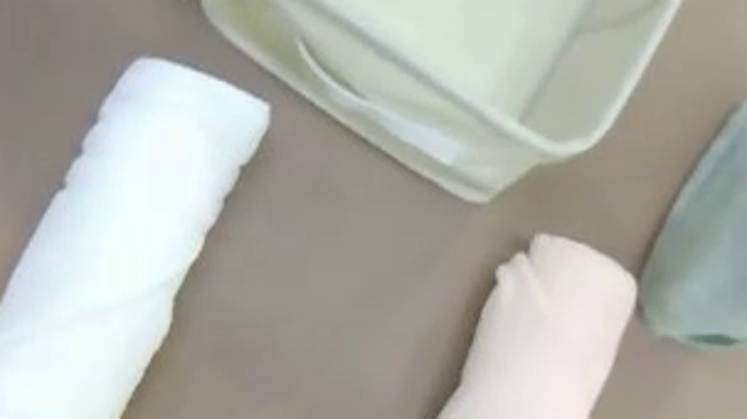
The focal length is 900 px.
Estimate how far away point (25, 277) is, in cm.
42.3
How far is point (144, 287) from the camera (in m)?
0.436
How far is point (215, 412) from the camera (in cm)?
50.0
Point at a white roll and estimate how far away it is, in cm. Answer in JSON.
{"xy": [75, 331], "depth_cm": 41.6}
